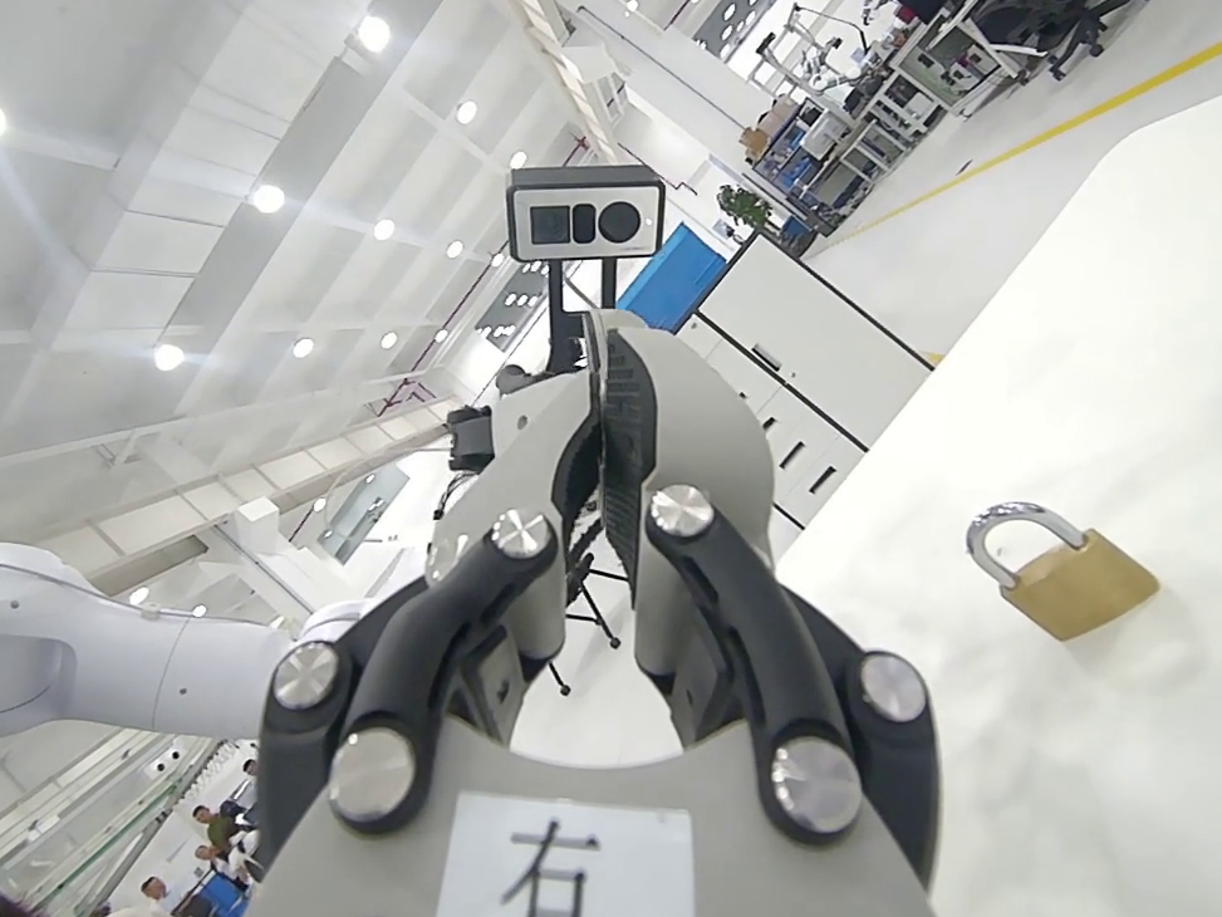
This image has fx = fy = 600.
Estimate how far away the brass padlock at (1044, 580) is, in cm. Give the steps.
Real span ≈ 4.1 cm
Edges: (1021, 612), (1084, 530)
Span in pixels = √((1084 − 1021)² + (612 − 530)²) = 103 px
Distance = focal length × real span ÷ span in pixels = 600 × 4.1 ÷ 103 = 23.9 cm
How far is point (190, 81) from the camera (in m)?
2.729
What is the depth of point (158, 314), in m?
3.529
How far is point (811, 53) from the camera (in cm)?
553.1
